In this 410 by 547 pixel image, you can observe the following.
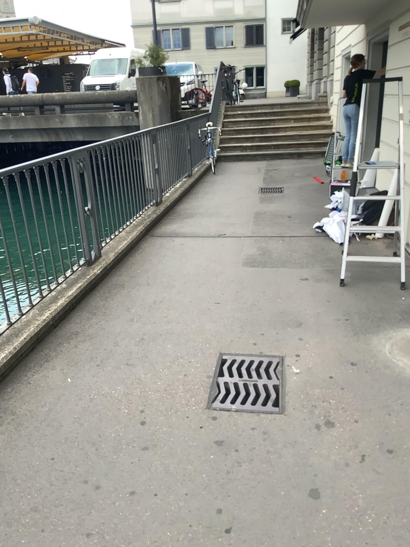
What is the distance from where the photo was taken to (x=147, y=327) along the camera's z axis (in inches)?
126

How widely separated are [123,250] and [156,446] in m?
2.96

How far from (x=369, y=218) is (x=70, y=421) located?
9.06 ft

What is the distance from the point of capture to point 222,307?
345 cm

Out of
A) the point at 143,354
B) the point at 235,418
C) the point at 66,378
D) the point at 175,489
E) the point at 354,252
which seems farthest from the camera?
the point at 354,252

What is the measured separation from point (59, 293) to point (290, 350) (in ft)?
5.82

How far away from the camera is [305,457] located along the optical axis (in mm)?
2002

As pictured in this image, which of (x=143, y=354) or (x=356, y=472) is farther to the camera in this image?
(x=143, y=354)

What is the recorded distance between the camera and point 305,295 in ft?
11.8

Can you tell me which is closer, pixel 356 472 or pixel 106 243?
pixel 356 472

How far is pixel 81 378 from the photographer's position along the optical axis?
2643 millimetres

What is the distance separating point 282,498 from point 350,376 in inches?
37.6

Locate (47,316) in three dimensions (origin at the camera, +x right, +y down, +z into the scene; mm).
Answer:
(-1089, 338, 3133)

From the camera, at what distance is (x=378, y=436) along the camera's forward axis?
2100 mm

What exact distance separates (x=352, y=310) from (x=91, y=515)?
7.42ft

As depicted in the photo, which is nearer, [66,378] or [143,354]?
[66,378]

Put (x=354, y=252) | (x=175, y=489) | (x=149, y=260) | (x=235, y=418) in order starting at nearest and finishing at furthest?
(x=175, y=489), (x=235, y=418), (x=354, y=252), (x=149, y=260)

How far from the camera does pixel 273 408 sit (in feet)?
7.70

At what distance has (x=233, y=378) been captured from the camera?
2.61 meters

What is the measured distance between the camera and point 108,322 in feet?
10.8

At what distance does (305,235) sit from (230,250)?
919 mm

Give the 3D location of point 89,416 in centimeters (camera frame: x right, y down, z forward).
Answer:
(-59, 77, 233)

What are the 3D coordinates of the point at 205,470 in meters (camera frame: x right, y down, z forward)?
(0.00, 0.88, 1.96)
